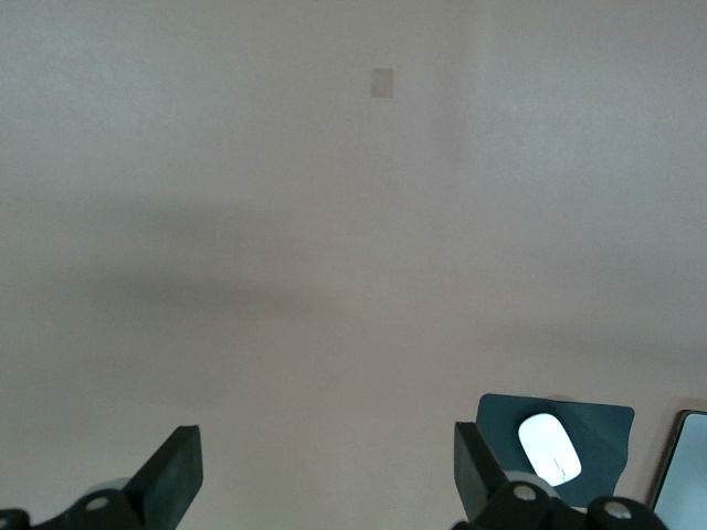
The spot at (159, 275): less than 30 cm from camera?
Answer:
No.
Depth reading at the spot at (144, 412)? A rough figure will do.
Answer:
That's 56 cm.
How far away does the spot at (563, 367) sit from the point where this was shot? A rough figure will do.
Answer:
54 cm, roughly.
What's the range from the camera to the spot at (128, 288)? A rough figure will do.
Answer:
About 51 cm from the camera.
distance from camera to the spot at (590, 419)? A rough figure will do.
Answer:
Somewhere near 55 cm.
